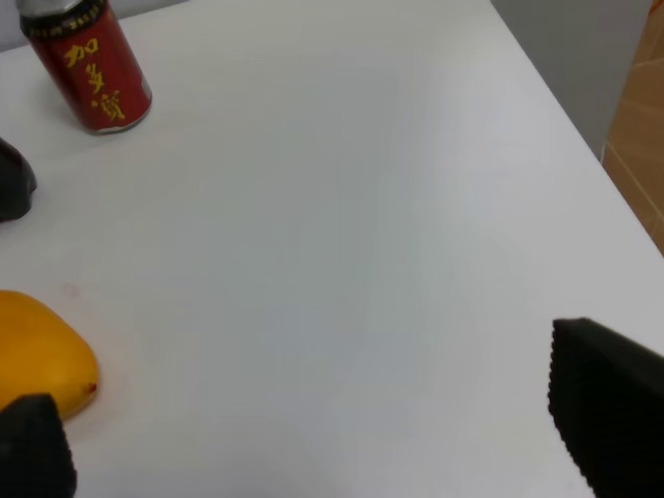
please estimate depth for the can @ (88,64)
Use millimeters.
~456 mm
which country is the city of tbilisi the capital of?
georgia
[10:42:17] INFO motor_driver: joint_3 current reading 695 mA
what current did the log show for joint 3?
the log showed 695 mA for joint 3.
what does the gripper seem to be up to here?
moving over a tabletop with its jaws open and empty
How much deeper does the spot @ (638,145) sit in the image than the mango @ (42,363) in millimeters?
~1037 mm
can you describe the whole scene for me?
a mostly bare white tabletop is seen from above, with a few items along the left side, including a red can with gold lettering and a yellow-orange fruit that looks like a mango. part of a black object sticks in at the left edge, and dark gripper jaws show at the lower left and lower right. past the table's right edge there's a grey area and something brown.
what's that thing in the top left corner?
a red drink can with gold chinese characters
